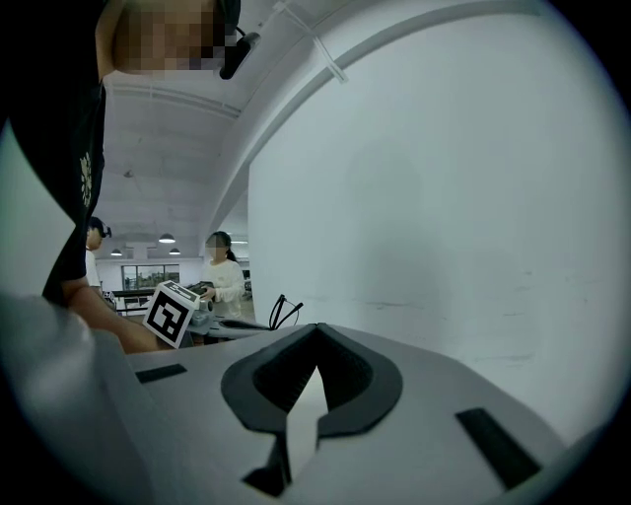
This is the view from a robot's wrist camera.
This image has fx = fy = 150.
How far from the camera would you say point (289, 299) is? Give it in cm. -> That's 72.8 centimeters.
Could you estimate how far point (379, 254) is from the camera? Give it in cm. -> It's roughly 41.1 centimeters from the lens.
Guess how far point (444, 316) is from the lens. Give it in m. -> Its depth is about 0.278 meters.
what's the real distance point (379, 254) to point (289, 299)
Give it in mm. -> roughly 511 millimeters
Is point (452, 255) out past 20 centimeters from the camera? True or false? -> true
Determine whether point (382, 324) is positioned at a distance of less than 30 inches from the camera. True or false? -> true
